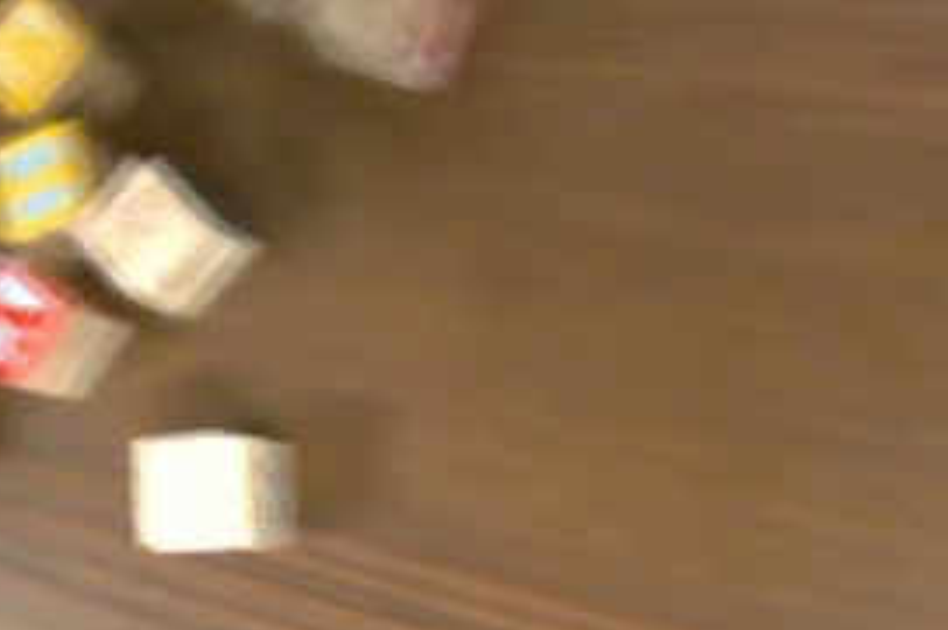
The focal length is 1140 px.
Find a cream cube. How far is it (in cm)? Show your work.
Pixel: (215, 481)
Edges: (136, 495), (293, 487)
Size in pixels = sqrt((293 - 136)^2 + (495 - 487)^2) = 157 px
Actual size ≈ 4.5 cm
Distance = focal length * actual size / size in pixels = 1140 * 4.5 / 157 = 32.7 cm
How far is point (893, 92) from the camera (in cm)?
29.6
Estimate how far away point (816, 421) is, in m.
0.29
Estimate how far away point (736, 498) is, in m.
0.30
